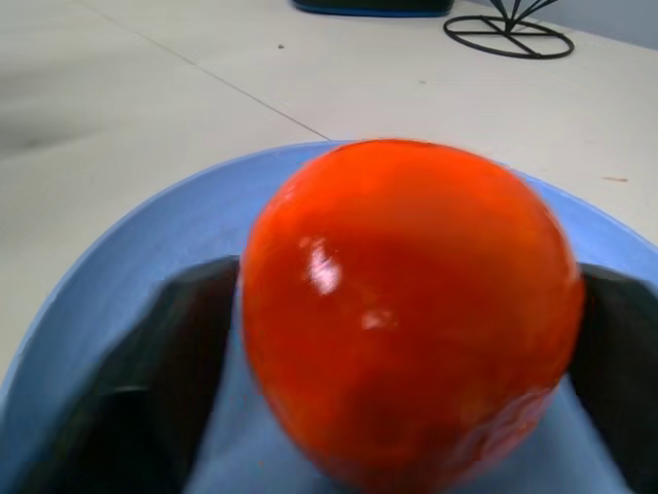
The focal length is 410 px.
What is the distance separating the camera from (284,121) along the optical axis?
26.3 centimetres

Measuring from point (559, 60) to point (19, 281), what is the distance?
0.477 metres

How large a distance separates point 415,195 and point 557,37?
511mm

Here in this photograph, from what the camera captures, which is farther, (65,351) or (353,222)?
(65,351)

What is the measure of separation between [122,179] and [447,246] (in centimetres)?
18.5

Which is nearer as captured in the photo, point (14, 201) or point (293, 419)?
point (293, 419)

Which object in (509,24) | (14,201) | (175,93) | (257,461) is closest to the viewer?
(257,461)

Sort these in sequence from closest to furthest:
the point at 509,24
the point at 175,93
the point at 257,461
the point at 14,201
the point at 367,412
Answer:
1. the point at 367,412
2. the point at 257,461
3. the point at 14,201
4. the point at 175,93
5. the point at 509,24

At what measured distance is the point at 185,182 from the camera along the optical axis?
15.8 centimetres

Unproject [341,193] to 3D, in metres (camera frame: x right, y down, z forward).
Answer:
(0.003, -0.009, 0.073)

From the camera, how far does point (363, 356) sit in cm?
6.4

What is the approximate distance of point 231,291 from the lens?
86 millimetres

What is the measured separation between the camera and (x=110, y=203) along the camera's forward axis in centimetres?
18.8

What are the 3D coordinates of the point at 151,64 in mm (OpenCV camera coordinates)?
(-139, -147, 325)

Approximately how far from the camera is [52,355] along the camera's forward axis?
0.108 metres

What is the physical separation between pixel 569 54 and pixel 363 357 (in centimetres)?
48.0

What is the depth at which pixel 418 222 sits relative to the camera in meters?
0.067

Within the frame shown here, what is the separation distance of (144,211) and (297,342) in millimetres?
103

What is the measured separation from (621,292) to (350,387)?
0.052m

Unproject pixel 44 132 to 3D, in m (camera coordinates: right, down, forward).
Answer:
(-0.162, -0.067, 0.233)

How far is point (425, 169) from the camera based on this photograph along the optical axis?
75 mm

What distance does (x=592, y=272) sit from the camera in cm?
8.0
